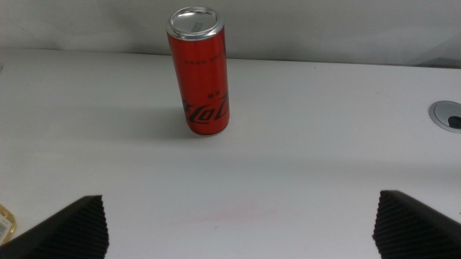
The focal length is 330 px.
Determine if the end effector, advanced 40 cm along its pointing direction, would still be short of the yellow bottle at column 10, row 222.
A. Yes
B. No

B

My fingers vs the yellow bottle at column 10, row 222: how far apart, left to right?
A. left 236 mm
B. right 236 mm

A

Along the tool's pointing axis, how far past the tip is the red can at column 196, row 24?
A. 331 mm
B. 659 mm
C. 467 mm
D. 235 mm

D

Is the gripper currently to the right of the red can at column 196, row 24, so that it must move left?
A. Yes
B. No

A

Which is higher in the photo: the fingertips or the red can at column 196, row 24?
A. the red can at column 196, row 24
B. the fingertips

A

